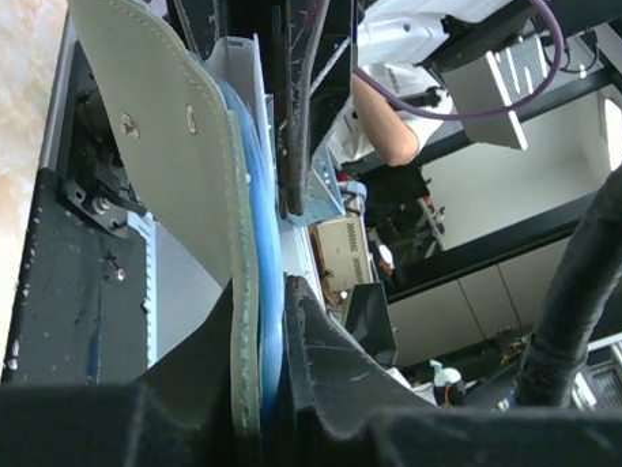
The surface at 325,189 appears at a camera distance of 89 centimetres.
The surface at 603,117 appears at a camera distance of 484 centimetres.
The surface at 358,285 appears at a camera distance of 319 centimetres.
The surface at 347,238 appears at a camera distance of 327 centimetres.
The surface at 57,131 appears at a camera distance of 43 centimetres.
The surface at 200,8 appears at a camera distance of 18 centimetres.
